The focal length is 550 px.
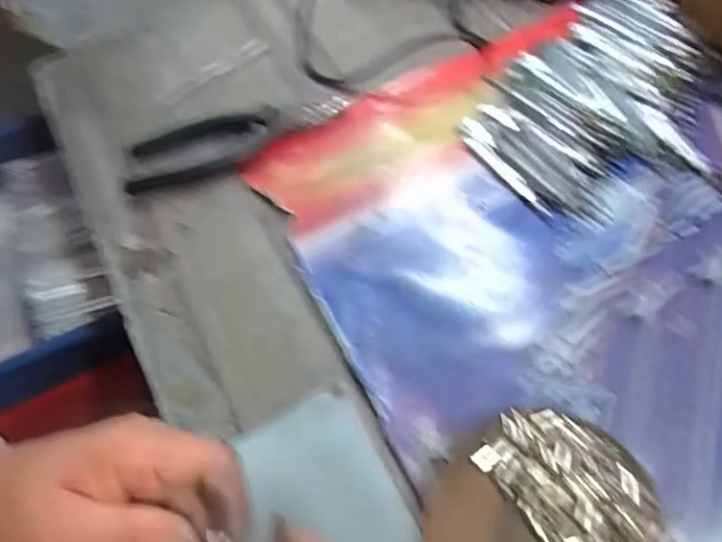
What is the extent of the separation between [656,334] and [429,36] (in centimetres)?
27.4

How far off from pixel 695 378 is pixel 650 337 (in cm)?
3.3

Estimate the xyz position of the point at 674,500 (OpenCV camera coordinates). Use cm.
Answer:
(16.3, 11.9, 26.8)

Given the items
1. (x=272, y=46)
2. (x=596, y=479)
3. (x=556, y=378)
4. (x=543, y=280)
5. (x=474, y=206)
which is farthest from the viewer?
(x=272, y=46)

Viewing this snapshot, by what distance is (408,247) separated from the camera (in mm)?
370

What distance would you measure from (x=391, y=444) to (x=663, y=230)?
0.750 feet

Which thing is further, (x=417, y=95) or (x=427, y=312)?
(x=417, y=95)

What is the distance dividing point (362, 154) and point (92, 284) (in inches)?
10.72

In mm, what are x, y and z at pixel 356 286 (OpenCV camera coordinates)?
(-1, 10, 357)

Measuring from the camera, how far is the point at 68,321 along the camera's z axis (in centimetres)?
49.1

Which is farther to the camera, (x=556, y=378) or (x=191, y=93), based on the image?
(x=191, y=93)

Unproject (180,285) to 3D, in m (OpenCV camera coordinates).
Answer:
(-0.115, 0.010, 0.375)

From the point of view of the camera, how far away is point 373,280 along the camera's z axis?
0.360 meters

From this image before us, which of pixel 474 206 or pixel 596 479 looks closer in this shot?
pixel 596 479

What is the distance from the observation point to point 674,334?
1.032 ft

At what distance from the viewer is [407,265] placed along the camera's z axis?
0.363 m

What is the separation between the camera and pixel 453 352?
13.01 inches

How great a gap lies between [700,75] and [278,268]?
1.123ft

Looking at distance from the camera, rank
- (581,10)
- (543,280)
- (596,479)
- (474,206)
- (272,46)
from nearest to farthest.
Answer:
(596,479) → (543,280) → (474,206) → (581,10) → (272,46)

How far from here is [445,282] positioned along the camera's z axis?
1.161 ft

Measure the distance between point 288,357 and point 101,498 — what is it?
0.125 m

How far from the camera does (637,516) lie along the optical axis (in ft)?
0.841

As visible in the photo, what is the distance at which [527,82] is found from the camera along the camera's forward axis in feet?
1.303
